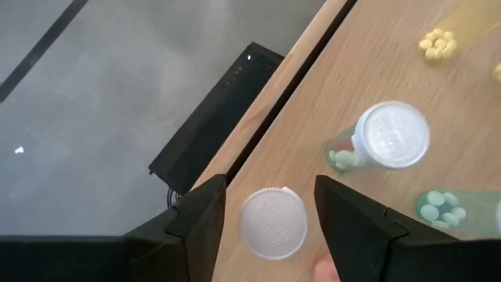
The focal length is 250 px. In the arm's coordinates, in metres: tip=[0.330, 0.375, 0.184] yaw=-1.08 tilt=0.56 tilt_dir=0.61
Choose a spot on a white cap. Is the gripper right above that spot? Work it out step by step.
White cap: pixel (390, 139)
Spot straight below the gripper: (274, 189)
Offset right in the picture ≈ 0.043 m
Offset up in the picture ≈ 0.017 m
Picture right, in the arm's axes = (cos(yaw), sin(yaw)) = (cos(-1.08), sin(-1.08)) = (0.471, -0.882)
Picture up, in the arm's axes = (-sin(yaw), cos(yaw)) = (0.882, 0.471)
Move = offset right × picture right + offset up × picture up = 0.043 × (0.471, -0.882) + 0.017 × (0.882, 0.471) = (0.035, -0.030) m
Goal = tip + move = (0.330, 0.375) + (0.035, -0.030) = (0.365, 0.345) m
Distance to move = √(0.035² + (-0.030)²) = 0.046 m
Lined up (within 0.02 m)? 0.046 ≥ 0.02, so no
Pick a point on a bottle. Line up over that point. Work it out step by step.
Bottle: pixel (463, 211)
Spot straight below the gripper: (274, 189)
Offset right in the picture ≈ 0.104 m
Offset up in the picture ≈ -0.013 m
Picture right, in the arm's axes = (cos(yaw), sin(yaw)) = (cos(-1.08), sin(-1.08)) = (0.471, -0.882)
Picture up, in the arm's axes = (-sin(yaw), cos(yaw)) = (0.882, 0.471)
Move = offset right × picture right + offset up × picture up = 0.104 × (0.471, -0.882) + (-0.013) × (0.882, 0.471) = (0.038, -0.098) m
Goal = tip + move = (0.330, 0.375) + (0.038, -0.098) = (0.368, 0.277) m
Distance to move = √(0.038² + (-0.098)²) = 0.105 m
Lined up before moving (within 0.02 m)? 0.105 ≥ 0.02, so no
